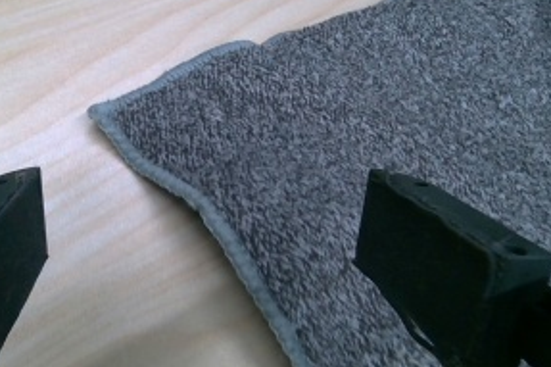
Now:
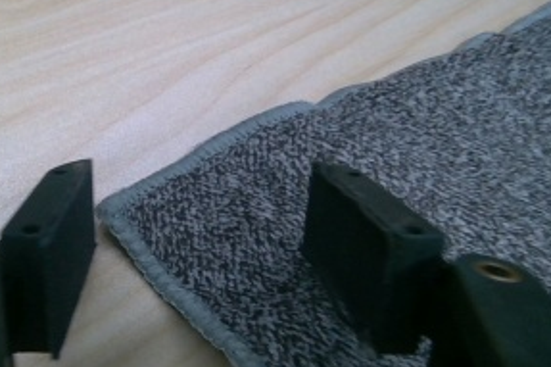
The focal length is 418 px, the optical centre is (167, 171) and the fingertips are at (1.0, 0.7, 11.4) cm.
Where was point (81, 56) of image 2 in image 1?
[73, 9]
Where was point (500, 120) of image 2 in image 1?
[400, 56]
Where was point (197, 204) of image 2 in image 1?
[164, 109]
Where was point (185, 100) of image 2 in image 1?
[155, 41]
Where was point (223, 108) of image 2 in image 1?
[186, 47]
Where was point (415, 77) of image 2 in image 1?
[335, 23]
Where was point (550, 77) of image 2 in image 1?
[439, 25]
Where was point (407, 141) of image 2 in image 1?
[326, 68]
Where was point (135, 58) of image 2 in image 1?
[115, 11]
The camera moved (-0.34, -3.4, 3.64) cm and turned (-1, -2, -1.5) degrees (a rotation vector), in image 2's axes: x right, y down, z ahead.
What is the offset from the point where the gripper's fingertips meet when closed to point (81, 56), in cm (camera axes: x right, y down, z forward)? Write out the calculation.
Same point in image 1: (73, 9)
Lens distortion: small
Corrected for the turn = (73, 9) rotated by (1, 2, 1.5) degrees = (92, 0)
Disparity in y = 0 - 56 = -56 px
Pixels from centre = 0 - 171 = -171 px
Depth = (focal length * move down - pixels from centre * move ahead) / disparity = (418 * (-3.4) - (-171) * 3.64) / (-56) = (-1421.2 - (-622.44)) / (-56) = -798.76 / (-56) = 14.3 cm
Right of the camera = (x - centre x) * depth / focal length = (81 - 167) * 14.3 / 418 = -2.9 cm
Down from the camera = (y - centre y) * depth / focal length = (56 - 171) * 14.3 / 418 = -3.9 cm
Offset = (right, down, depth) - fingertips = (-2.9, -3.9, 14.3) - (1.0, 0.7, 11.4) = (-3.9, -4.6, 2.9) cm
Between the fingers? no
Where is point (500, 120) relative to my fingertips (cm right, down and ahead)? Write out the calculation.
Same point in image 1: (400, 56)
Lens distortion: small
Corrected for the turn = (400, 56) rotated by (1, 2, 1.5) degrees = (424, 52)
Disparity in x = 424 - 500 = -76 px
Pixels from centre = 424 - 167 = 257 px
Depth = (focal length * move right - pixels from centre * move ahead) / disparity = (418 * (-0.34) - 257 * 3.64) / (-76) = (-142.12 - 935.48) / (-76) = -1077.6 / (-76) = 14.2 cm
Right of the camera = (x - centre x) * depth / focal length = (500 - 167) * 14.2 / 418 = 11.3 cm
Down from the camera = (y - centre y) * depth / focal length = (120 - 171) * 14.2 / 418 = -1.7 cm
Offset = (right, down, depth) - fingertips = (11.3, -1.7, 14.2) - (1.0, 0.7, 11.4) = (10.3, -2.4, 2.8) cm
Between the fingers? no
